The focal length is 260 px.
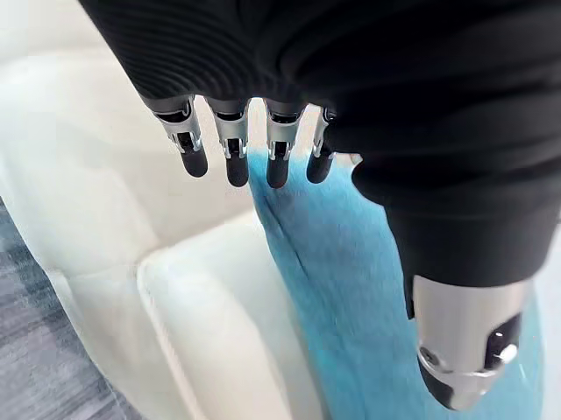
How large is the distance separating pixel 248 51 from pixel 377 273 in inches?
7.11

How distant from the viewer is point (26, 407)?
0.454 metres

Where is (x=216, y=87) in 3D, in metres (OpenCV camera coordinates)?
(-0.021, -0.040, 0.081)

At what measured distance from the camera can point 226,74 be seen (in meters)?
0.074

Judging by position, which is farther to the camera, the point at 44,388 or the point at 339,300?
the point at 44,388

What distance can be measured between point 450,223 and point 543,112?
22mm

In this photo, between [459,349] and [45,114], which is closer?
[459,349]

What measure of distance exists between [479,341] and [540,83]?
0.174ft

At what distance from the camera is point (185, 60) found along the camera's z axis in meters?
0.070

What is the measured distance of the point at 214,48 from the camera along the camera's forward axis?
6.4 centimetres

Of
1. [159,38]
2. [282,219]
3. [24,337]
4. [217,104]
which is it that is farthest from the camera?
[24,337]

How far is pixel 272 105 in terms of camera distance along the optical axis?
0.107m

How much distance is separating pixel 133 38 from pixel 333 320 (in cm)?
20.4

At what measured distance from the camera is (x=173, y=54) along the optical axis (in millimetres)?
67

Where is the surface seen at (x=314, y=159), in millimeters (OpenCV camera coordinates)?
(15, -33, 149)

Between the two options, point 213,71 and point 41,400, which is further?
point 41,400

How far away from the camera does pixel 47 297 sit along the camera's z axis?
0.491 m

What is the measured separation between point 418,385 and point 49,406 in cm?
63.8

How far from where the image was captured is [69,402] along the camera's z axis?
0.499 metres

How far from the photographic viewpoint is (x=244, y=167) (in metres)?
0.158

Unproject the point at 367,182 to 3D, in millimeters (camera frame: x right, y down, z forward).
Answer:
(20, -9, 65)

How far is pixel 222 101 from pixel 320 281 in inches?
5.99

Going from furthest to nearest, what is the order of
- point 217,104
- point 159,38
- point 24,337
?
1. point 24,337
2. point 217,104
3. point 159,38
